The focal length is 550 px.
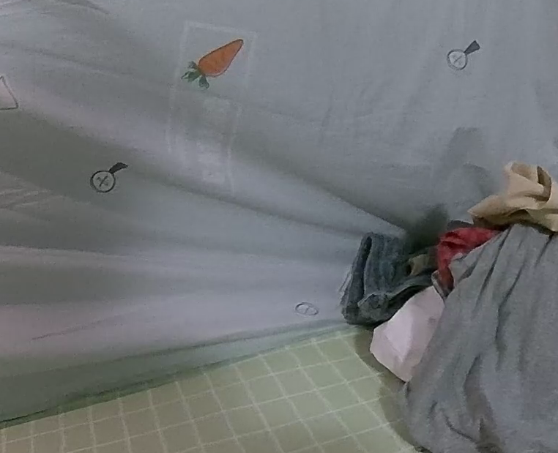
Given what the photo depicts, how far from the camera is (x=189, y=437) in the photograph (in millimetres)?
547

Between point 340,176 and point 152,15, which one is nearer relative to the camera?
point 152,15

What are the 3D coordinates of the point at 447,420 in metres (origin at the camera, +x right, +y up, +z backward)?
(0.170, -0.193, -0.503)

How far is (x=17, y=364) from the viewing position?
575 millimetres

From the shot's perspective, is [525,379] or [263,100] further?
[263,100]

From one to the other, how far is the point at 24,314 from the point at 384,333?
17.02 inches

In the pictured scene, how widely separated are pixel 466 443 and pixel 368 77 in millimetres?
443

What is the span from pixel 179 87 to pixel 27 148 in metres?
0.180

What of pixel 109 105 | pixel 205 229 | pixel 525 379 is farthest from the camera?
pixel 205 229

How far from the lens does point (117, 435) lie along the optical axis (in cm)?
55.4

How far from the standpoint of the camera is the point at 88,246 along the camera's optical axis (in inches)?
24.38

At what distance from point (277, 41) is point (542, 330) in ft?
1.419

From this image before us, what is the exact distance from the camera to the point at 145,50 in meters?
0.566

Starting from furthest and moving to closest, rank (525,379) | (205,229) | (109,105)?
(205,229) > (109,105) > (525,379)

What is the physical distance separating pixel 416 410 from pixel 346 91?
387 millimetres

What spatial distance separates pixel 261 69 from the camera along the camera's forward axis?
2.015 feet

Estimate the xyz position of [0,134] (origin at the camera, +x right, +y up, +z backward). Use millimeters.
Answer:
(-305, 116, -538)

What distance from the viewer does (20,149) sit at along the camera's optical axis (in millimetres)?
555

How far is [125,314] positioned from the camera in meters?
0.640

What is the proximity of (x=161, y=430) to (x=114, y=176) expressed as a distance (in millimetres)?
292

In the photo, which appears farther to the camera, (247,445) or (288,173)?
(288,173)

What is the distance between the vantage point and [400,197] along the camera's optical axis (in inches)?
29.56

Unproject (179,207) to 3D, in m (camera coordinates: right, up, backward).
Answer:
(-0.122, 0.026, -0.660)
